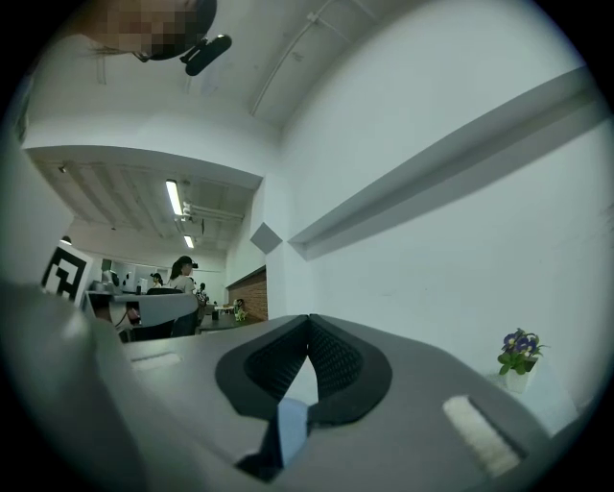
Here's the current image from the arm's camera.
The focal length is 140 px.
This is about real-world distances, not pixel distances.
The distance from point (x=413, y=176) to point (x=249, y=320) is 2.171 m.
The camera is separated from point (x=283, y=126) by 1.583 m.
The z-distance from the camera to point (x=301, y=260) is 1.058 m.
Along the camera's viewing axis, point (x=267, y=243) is 1.169 m out.
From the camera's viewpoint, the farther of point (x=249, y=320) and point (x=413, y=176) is point (x=249, y=320).
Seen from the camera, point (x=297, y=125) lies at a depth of 1.215 m.
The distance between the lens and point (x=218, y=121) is 1.098 m.
